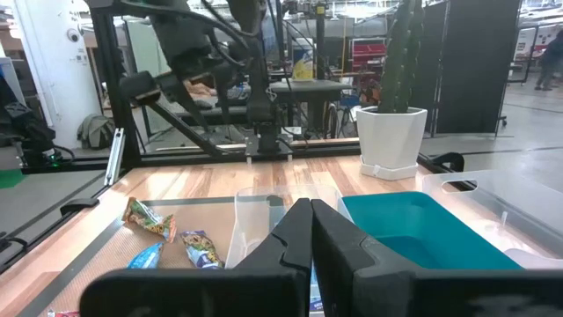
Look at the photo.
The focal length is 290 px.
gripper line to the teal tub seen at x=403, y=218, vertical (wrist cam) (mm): down 166
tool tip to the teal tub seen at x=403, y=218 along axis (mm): 256
